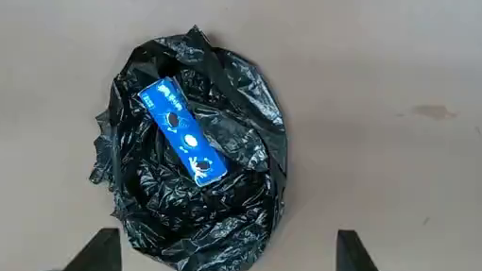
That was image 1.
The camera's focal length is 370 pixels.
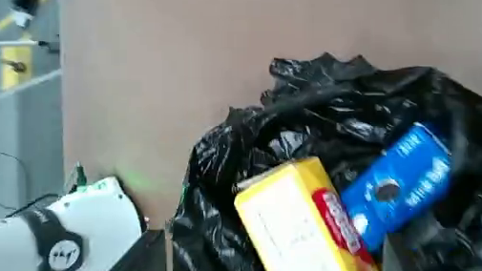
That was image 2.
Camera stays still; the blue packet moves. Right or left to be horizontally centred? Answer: left
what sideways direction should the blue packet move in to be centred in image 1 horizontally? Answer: right
